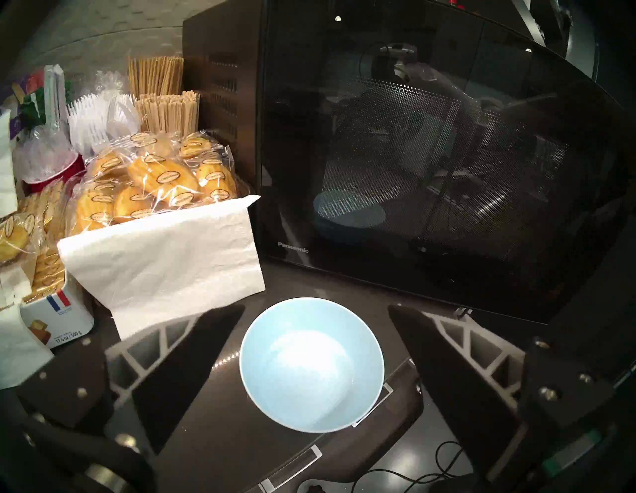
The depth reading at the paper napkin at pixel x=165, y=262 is 21 cm.
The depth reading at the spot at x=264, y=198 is 28 cm.
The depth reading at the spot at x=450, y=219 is 28 cm.
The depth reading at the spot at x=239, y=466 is 16 cm.
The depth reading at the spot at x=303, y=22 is 18 cm.
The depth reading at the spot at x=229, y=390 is 20 cm.
